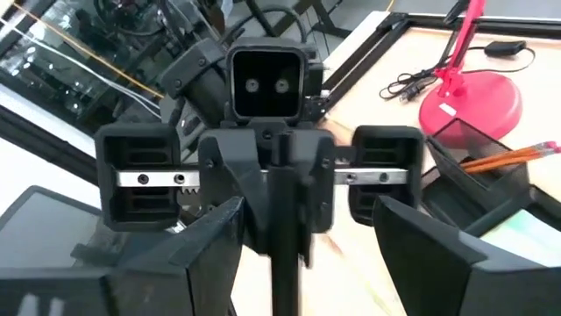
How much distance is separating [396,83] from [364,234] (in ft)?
1.110

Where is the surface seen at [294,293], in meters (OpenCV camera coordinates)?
(0.004, 0.052, 0.109)

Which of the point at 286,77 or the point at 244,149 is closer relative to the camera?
the point at 244,149

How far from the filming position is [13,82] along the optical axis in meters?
2.739

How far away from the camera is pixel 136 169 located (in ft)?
0.554

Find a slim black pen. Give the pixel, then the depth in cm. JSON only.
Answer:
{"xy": [280, 202], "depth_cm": 10.9}

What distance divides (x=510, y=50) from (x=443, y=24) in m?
0.181

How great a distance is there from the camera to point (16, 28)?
255.3 centimetres

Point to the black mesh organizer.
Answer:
(491, 179)

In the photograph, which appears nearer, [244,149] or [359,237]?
[244,149]

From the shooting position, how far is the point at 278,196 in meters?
0.109

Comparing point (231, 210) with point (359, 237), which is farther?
point (359, 237)

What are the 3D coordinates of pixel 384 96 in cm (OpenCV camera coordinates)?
(21.7, -13.6, 62.2)

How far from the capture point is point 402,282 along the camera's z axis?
85mm

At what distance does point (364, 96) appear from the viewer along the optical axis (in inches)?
26.14

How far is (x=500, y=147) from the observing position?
13.09 inches

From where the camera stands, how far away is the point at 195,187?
171mm

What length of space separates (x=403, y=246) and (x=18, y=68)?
3.812 m

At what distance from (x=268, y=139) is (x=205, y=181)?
0.142 feet
